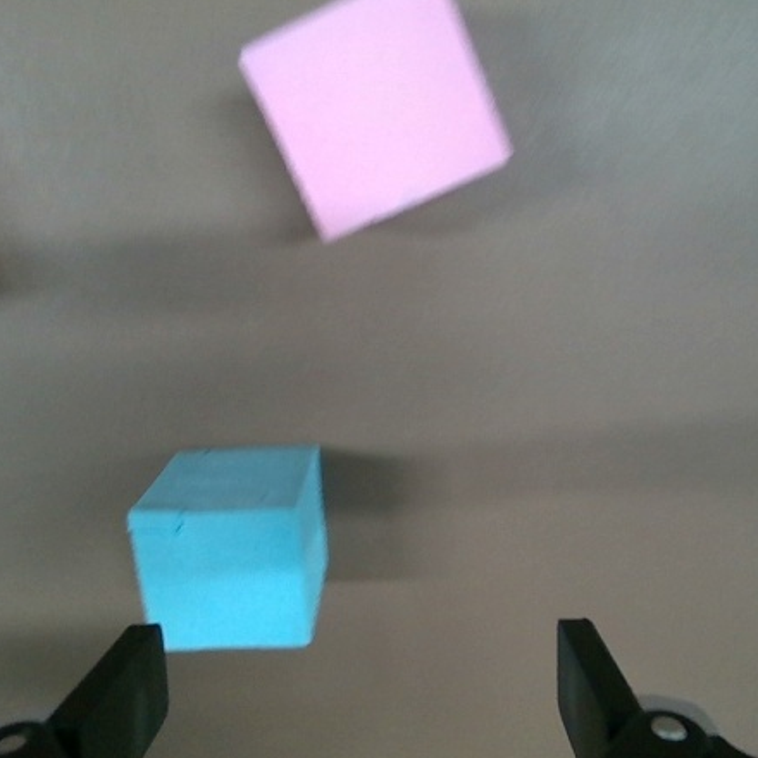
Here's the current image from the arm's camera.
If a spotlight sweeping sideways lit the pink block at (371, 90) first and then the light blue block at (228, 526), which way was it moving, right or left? left
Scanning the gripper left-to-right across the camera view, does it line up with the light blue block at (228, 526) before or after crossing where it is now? before
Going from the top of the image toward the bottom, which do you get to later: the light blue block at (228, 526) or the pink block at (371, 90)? the light blue block
